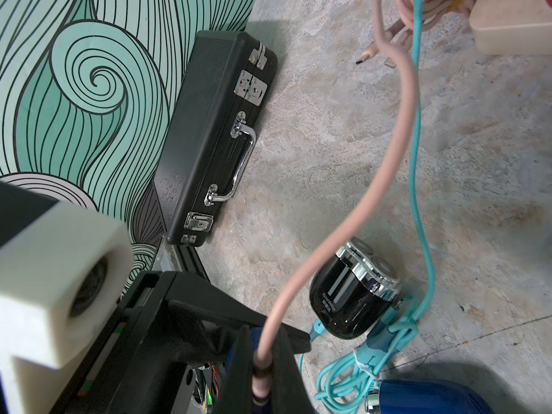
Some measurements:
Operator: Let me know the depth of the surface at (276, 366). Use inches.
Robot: 3.0 in
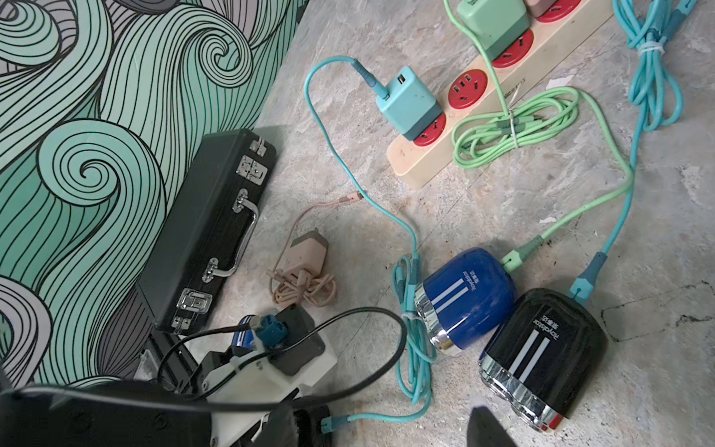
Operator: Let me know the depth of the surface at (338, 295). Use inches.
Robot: 14.0 in
